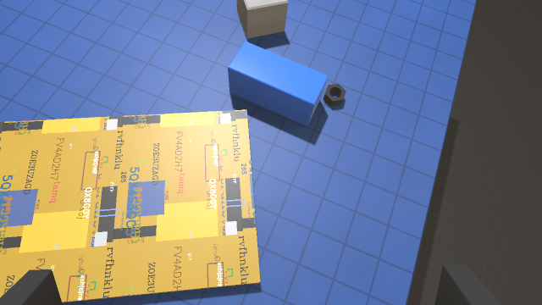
TCP aim correction toward the nut (centimeters; use signs: + is left and up) = (-7.1, +0.3)
TCP aim correction toward the box at (276, 82) (centimeters; count left and up as positive) = (-1.1, +1.8)
pre-approach gripper alignment for the point at (172, 38) (centimeters; use signs: + is left and up) = (+10.0, +5.1)
wrist image vertical delta from the gripper axis to the block at (262, 16) (centimeters; count up as positive) = +7.3
the book horizontal offset from tool tip (centimeters; positive means left) = +11.1
the book observed depth (centimeters) = 28.4
gripper lateral delta to the point at (359, 102) (centimeters; use signs: + is left) = -9.7
